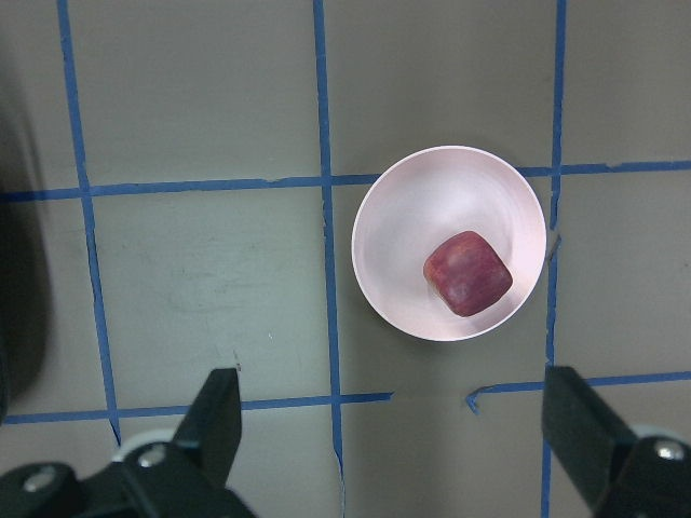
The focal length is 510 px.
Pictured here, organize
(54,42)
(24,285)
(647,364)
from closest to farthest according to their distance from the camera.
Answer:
(54,42) < (24,285) < (647,364)

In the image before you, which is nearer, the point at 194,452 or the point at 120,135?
the point at 194,452

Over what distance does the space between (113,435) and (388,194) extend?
388 mm

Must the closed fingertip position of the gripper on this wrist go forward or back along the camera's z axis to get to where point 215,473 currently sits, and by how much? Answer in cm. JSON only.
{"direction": "back", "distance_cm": 4.2}

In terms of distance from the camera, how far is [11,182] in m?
0.490

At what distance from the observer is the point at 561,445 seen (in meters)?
0.132

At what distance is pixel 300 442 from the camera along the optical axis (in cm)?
55.6

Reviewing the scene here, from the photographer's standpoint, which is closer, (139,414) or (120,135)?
(120,135)

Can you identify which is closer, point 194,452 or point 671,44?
point 194,452

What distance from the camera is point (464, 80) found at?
19.78 inches

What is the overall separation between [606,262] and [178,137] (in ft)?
1.518

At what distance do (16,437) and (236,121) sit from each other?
408mm

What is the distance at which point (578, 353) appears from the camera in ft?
1.835

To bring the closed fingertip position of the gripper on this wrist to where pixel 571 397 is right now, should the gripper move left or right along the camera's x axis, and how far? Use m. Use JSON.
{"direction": "right", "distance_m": 0.042}

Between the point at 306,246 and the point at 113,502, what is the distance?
0.430 meters

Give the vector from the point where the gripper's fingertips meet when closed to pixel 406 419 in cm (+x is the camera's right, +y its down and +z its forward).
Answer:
(4.6, 14.1, 40.0)

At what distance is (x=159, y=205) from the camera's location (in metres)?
0.503

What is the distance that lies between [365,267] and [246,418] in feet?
0.693

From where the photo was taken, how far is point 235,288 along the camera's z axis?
1.714 feet

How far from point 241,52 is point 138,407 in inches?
14.98

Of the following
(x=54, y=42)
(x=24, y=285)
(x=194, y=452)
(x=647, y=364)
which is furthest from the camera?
(x=647, y=364)

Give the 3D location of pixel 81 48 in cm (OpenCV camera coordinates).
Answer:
(-25.7, -19.7, 47.4)

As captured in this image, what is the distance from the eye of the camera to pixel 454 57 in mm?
498

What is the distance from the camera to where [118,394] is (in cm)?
53.3

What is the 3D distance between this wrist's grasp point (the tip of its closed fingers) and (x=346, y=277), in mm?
370

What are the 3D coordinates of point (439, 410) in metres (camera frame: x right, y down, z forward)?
(0.095, 0.170, 0.560)

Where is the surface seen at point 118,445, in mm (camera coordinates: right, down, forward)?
(-254, 203, 543)
